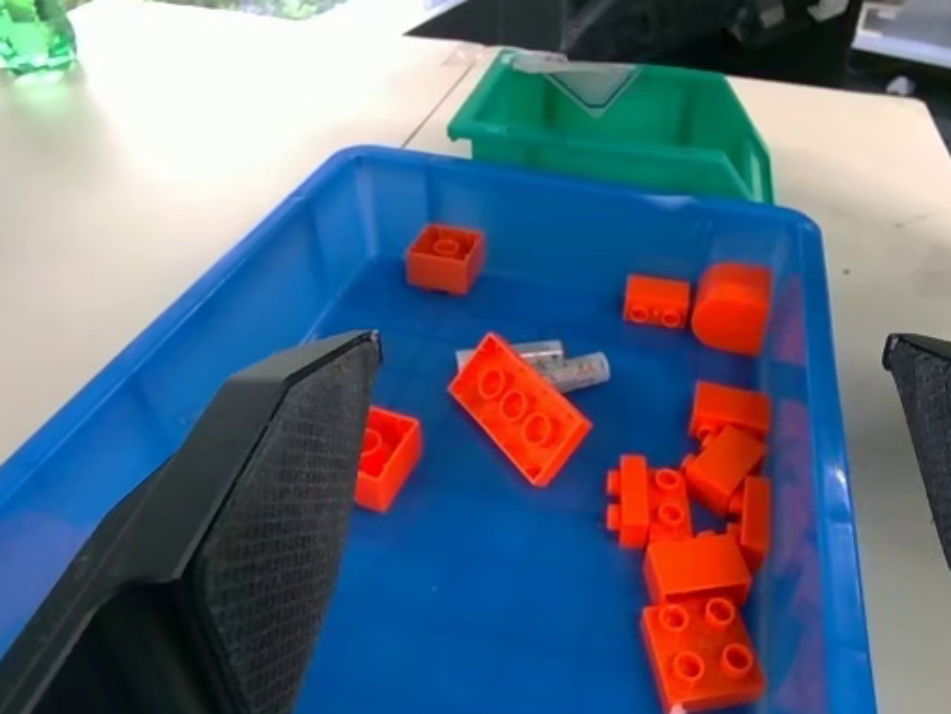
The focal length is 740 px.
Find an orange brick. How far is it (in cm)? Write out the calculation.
Pixel: (706, 664)
Edge pixels: (690, 600), (717, 707)
Span in pixels = √((717 − 690)² + (707 − 600)²) = 110 px
Real span ≈ 3.1 cm
Depth = focal length × real span / span in pixels = 740 × 3.1 / 110 = 20.9 cm
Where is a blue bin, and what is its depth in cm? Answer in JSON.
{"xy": [482, 624], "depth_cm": 22.9}
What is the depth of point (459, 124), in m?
0.356
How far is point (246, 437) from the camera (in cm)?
6.7
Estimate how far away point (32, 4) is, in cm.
55.3
